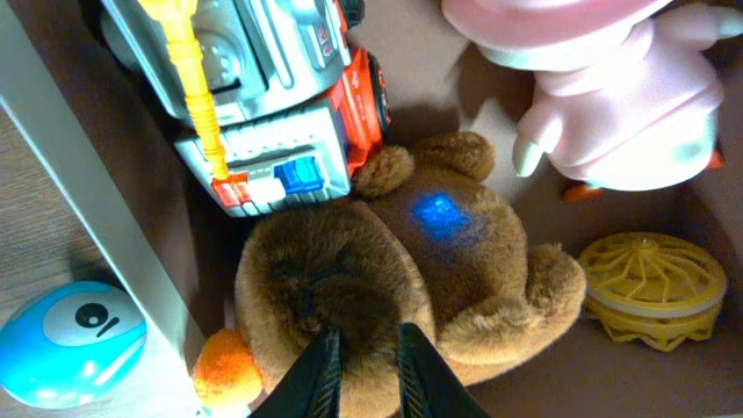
From the camera's view, which side of the brown plush should I push, right or left, to slide it away from the blue ball? -> Left.
Which of the blue ball or the brown plush sits with a smaller gap to the image's upper border? -> The brown plush.
If the blue ball and the brown plush were packed in a box in reverse order from how the photo shows them, which side would the blue ball be on, right or left? -> Right.
Suppose someone stood far beyond both objects, looking straight back toward the camera. Which would be farther from them, the blue ball or the brown plush? -> The brown plush.
